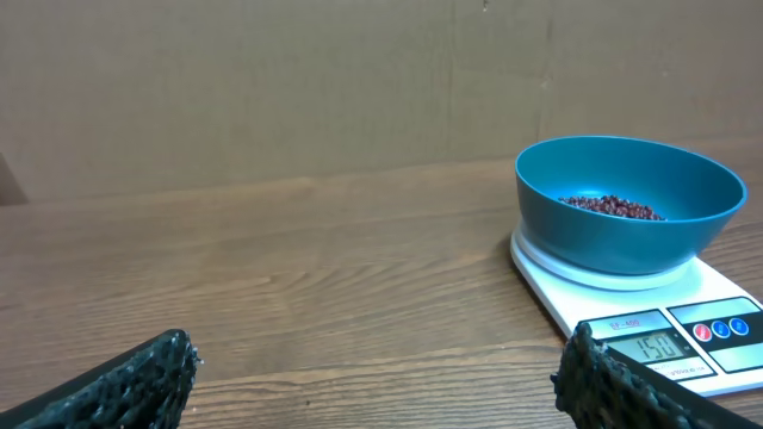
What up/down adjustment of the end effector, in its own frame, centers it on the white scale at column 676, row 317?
down: 12.3 centimetres
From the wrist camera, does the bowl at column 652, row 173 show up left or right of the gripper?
right
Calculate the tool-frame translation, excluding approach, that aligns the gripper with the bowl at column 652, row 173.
right: 26.2 centimetres; down: 5.5 centimetres
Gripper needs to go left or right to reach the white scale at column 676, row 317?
right
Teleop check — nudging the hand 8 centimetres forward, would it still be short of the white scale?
yes
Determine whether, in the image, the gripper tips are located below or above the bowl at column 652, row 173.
below
